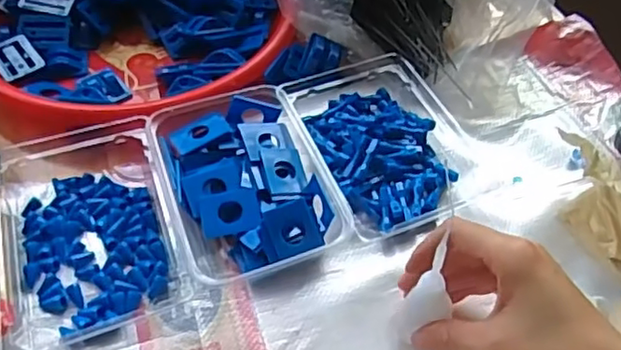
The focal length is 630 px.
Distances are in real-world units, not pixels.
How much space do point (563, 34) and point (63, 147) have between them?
0.473 m

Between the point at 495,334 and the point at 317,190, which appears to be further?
the point at 317,190

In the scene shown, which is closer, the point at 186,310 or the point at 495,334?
the point at 495,334

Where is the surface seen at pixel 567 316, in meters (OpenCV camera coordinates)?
(0.138, 0.076, 0.335)

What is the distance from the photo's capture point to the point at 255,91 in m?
0.520

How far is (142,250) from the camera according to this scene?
46.0 cm

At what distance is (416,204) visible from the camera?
47.6 centimetres

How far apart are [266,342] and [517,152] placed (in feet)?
0.870

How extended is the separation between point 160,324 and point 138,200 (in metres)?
0.102

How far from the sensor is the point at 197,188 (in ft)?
1.538

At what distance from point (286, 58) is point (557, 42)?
270 mm

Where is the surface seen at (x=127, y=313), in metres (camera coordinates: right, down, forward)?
(-0.119, 0.089, 0.432)

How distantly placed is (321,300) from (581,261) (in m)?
0.192

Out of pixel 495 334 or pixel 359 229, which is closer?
pixel 495 334

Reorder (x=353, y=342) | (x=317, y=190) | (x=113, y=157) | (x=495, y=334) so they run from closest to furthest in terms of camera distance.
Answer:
(x=495, y=334)
(x=353, y=342)
(x=317, y=190)
(x=113, y=157)

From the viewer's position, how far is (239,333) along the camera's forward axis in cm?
42.5

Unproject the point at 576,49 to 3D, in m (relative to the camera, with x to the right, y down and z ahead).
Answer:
(0.264, -0.124, 0.596)

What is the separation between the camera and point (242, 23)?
616mm

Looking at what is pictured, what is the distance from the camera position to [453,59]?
22.17 inches

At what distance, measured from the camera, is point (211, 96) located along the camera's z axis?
52.0 cm

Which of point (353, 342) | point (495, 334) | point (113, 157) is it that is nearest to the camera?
point (495, 334)

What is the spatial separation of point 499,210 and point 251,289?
0.640 feet

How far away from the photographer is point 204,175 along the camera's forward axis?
47.5 cm
